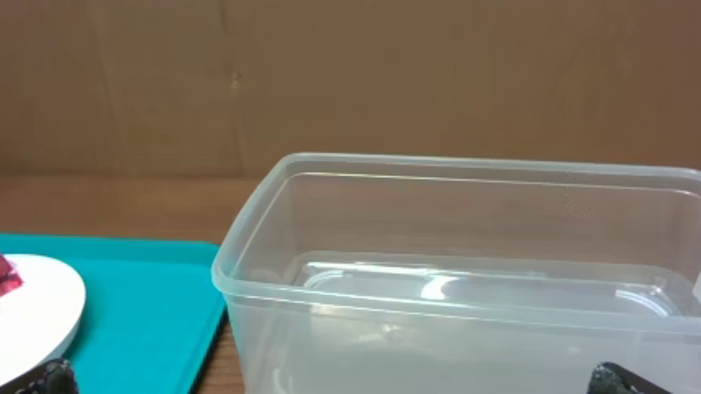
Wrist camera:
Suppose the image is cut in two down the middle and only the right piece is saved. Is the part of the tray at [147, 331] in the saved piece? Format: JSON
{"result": "no"}
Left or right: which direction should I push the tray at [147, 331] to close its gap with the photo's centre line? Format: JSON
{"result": "right"}
